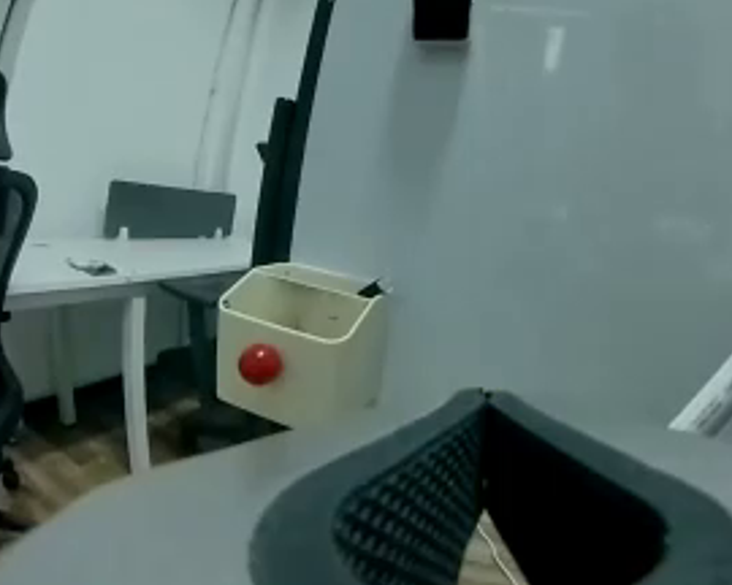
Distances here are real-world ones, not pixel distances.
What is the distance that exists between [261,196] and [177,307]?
212.8cm

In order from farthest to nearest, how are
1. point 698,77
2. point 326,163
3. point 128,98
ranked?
point 128,98 → point 326,163 → point 698,77

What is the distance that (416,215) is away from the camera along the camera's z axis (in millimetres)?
372

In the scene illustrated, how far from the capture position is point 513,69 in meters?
0.312

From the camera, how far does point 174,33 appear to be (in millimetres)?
1825

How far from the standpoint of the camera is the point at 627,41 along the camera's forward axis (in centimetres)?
26.6

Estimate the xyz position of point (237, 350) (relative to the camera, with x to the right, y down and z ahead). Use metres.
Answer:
(-0.103, 0.048, 0.344)

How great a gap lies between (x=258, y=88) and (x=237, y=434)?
6.093 ft

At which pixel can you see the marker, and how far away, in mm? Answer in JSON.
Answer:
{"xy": [719, 394], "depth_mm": 122}

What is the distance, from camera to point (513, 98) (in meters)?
0.317

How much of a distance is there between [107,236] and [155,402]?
0.795 metres

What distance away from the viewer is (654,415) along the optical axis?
320mm

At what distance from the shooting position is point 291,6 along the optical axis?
212.7 cm

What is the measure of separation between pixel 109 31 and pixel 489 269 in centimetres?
206.3

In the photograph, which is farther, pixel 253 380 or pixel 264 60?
pixel 264 60

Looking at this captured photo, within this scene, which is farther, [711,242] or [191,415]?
[191,415]

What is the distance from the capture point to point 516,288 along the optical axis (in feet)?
1.141

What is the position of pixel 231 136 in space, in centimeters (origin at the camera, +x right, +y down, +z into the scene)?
(-82.6, -88.3, 234.7)
